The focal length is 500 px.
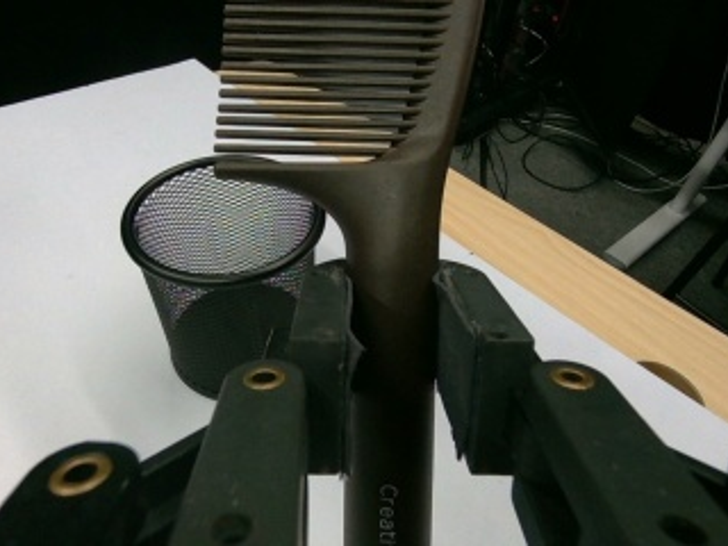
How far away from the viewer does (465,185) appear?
44.8cm

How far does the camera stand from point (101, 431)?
0.797 feet

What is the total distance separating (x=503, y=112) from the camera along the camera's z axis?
5.548 feet

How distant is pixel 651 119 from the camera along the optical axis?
163.4cm

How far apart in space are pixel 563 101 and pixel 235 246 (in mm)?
1837

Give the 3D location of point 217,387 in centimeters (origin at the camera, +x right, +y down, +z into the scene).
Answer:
(-7.6, 6.0, 25.3)

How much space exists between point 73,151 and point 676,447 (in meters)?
0.48

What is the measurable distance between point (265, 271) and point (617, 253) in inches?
50.78

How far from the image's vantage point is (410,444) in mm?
85

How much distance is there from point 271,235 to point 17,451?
0.538 ft

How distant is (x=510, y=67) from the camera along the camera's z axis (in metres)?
1.69

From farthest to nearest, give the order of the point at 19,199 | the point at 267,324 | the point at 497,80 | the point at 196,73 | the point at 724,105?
the point at 497,80, the point at 724,105, the point at 196,73, the point at 19,199, the point at 267,324

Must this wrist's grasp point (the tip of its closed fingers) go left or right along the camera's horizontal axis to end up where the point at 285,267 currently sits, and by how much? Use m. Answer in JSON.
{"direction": "left", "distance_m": 0.037}

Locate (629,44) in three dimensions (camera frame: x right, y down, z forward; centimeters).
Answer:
(73.5, -63.5, 138.7)

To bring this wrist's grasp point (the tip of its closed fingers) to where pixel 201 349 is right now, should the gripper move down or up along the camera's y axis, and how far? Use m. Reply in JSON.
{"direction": "down", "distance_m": 0.028}

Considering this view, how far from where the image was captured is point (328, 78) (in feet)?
0.26

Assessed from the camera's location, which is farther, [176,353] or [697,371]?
[697,371]

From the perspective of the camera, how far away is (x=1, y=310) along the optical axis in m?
0.29

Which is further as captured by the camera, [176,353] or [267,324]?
[176,353]

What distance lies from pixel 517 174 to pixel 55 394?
1497 mm

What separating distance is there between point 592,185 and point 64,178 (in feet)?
4.95

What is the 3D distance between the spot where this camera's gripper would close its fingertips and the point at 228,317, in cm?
11.9

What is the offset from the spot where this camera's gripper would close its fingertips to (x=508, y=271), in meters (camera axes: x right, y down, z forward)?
(0.103, -0.009, 0.263)

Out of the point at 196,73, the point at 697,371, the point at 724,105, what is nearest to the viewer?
the point at 697,371

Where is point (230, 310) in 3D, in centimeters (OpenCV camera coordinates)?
(-5.7, 1.6, 20.9)

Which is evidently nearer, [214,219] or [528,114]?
[214,219]

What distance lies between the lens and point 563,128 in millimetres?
1754
